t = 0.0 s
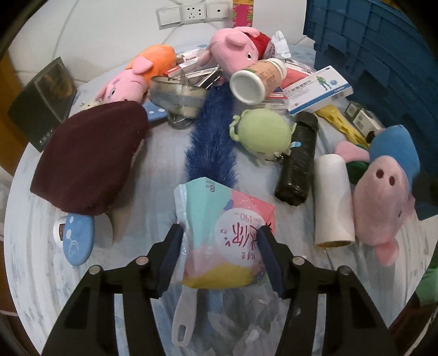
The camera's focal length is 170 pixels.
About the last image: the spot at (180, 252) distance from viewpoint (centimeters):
9.4
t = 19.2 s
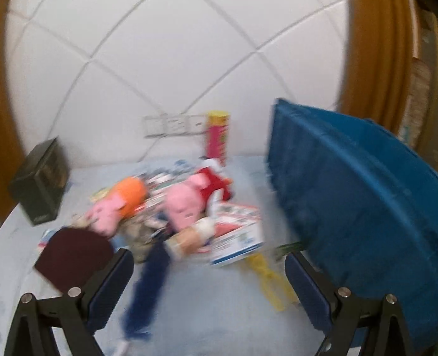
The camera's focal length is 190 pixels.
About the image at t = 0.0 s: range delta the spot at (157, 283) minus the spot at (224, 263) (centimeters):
-3.2
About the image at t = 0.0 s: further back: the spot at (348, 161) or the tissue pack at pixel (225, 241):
spot at (348, 161)
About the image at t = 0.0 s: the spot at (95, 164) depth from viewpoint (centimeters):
13.1
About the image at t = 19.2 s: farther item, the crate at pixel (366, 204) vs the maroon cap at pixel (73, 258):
maroon cap
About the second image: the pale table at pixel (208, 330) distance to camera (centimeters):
27.4
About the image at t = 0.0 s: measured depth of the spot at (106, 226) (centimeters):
16.1
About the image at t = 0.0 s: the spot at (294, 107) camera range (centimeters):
22.9
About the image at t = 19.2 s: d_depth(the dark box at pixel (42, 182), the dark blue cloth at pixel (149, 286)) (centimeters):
5.4
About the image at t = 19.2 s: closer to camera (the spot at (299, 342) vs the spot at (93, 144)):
spot at (299, 342)
